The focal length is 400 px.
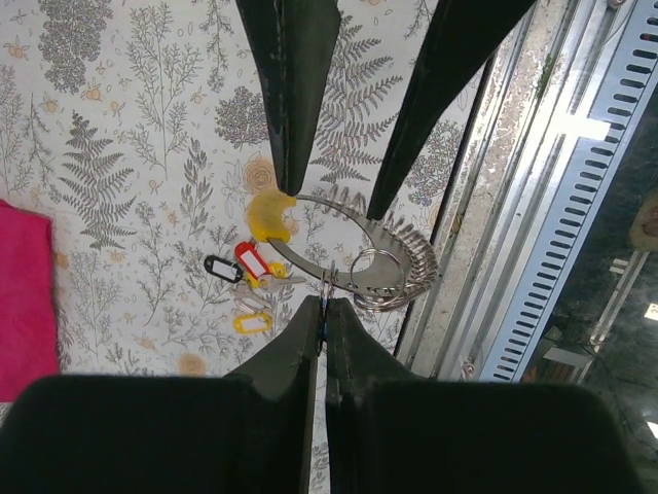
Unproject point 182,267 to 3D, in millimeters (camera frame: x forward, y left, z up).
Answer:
(462, 172, -17)

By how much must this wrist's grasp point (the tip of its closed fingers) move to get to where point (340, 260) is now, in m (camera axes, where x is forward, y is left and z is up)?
(0.272, -0.014, 0.010)

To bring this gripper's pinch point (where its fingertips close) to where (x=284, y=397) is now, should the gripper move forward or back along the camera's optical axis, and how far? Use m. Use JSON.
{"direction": "back", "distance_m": 0.107}

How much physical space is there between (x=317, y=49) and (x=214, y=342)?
0.435m

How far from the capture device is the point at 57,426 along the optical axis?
3.1 cm

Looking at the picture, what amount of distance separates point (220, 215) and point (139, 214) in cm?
10.0

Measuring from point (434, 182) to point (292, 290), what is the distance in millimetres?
188

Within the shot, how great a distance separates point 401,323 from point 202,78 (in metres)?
0.323

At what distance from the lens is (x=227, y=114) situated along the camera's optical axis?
1.307 feet

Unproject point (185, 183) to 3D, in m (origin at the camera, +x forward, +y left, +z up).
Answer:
(0.429, 0.157, 0.074)

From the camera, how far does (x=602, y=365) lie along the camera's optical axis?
1.309ft

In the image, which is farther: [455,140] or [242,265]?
[242,265]

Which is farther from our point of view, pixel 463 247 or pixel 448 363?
pixel 448 363

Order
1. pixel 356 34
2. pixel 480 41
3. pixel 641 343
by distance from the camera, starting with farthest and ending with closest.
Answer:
pixel 641 343 > pixel 356 34 > pixel 480 41

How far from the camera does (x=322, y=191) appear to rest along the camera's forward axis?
1.321 feet

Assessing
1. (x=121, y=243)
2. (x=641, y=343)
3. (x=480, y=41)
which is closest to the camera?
(x=480, y=41)

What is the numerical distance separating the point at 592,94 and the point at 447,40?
1.105 ft

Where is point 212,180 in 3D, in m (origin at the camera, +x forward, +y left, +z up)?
(0.423, 0.126, 0.076)

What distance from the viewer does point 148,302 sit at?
1.593 feet

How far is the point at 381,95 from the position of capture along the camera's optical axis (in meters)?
0.365

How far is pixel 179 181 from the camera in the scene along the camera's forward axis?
430 mm

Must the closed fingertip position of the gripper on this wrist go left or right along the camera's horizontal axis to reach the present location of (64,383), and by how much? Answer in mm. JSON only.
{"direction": "left", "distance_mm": 18}

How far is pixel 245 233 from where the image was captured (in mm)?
433

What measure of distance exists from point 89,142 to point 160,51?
0.434ft

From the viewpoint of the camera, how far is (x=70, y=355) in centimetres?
53.8

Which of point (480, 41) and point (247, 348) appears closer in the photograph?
point (480, 41)

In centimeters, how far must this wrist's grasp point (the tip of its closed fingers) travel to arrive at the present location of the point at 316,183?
26.7
